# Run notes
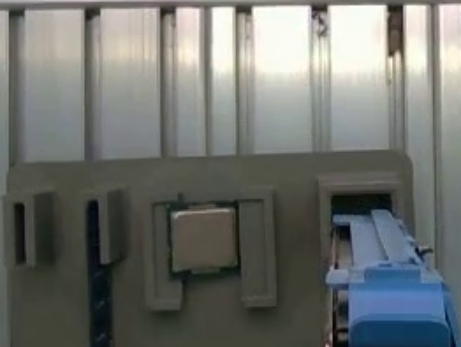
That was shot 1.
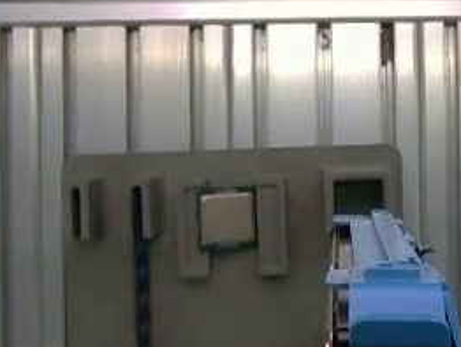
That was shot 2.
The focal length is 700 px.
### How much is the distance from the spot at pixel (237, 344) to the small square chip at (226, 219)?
0.08m.

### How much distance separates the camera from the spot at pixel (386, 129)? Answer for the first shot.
0.36m.

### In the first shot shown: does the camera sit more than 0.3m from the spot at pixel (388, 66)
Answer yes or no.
Yes.

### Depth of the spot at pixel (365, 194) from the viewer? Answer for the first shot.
0.33m.

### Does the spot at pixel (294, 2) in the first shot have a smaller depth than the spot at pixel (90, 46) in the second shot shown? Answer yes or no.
Yes.

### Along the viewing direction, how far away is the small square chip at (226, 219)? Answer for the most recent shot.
0.43m.

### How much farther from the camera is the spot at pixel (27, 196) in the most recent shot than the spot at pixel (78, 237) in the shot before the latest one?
0.09m.

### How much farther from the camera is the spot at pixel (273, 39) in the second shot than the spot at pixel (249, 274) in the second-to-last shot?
0.08m.

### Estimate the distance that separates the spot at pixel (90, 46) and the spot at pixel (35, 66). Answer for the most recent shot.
0.04m.

